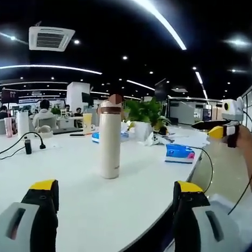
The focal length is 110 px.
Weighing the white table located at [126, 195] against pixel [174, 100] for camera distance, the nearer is the white table located at [126, 195].
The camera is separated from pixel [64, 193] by 22 centimetres.
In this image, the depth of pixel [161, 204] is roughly 21 centimetres.
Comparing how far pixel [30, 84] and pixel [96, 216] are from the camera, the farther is pixel [30, 84].
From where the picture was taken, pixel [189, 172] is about 36 centimetres away.
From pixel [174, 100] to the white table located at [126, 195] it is 609 centimetres.
